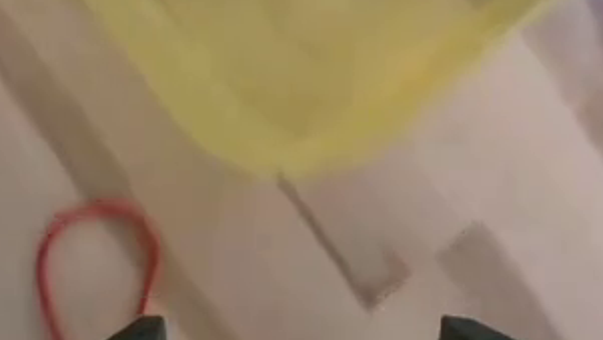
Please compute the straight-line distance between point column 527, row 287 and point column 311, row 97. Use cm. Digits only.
8.3
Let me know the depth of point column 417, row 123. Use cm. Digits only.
19.2
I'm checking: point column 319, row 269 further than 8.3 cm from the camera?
Yes
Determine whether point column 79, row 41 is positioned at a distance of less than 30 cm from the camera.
Yes
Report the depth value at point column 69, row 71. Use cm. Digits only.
17.0
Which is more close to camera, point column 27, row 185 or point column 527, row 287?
point column 27, row 185
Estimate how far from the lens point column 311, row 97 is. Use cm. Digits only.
18.4
